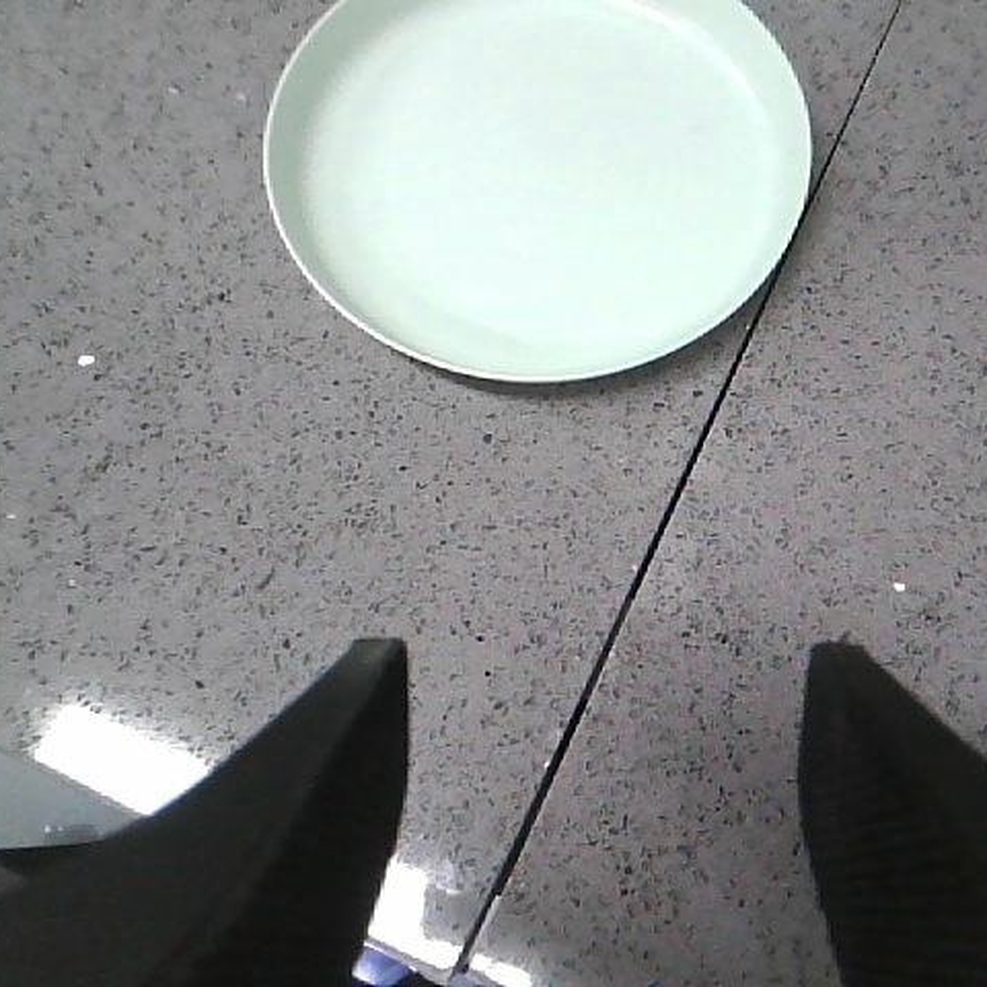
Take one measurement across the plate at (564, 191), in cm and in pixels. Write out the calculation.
Physical size ≈ 18.2 cm
Edge pixels: (268, 191), (807, 191)
Size in the image = 807 − 268 = 539 px
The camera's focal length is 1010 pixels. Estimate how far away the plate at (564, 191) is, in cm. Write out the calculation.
Depth = focal length × physical size ÷ size in the image = 1010 × 18.2 ÷ 539 = 34.1 cm
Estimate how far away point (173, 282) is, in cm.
34.8
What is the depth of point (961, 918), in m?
0.074
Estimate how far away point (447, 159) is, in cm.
36.7
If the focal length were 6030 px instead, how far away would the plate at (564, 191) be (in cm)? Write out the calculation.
Depth = focal length × physical size ÷ size in the image = 6030 × 18.2 ÷ 539 = 203.6 cm
